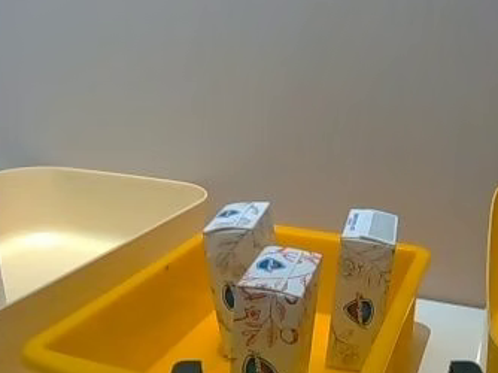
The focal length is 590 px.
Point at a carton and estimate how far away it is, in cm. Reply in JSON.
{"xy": [369, 239], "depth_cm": 37.0}
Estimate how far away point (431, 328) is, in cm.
48.3
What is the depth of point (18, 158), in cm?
65.5
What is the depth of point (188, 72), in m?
0.541
